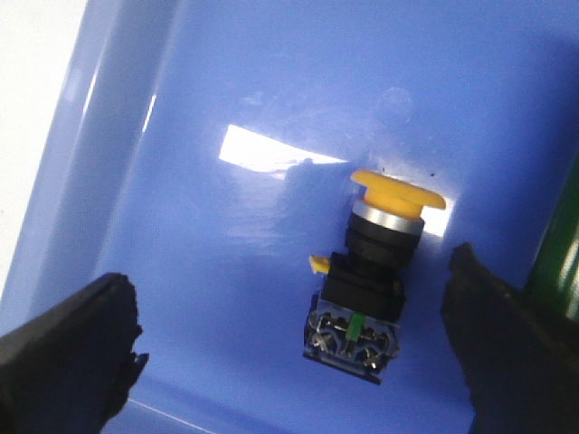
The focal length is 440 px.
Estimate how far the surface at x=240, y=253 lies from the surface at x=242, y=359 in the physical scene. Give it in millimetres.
around 50 millimetres
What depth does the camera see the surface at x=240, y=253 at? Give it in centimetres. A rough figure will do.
around 21 centimetres
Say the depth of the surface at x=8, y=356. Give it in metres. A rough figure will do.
around 0.07 metres
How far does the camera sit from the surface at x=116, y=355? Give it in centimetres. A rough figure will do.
around 10 centimetres
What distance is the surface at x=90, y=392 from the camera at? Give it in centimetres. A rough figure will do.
around 9 centimetres
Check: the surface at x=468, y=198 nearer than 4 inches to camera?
no
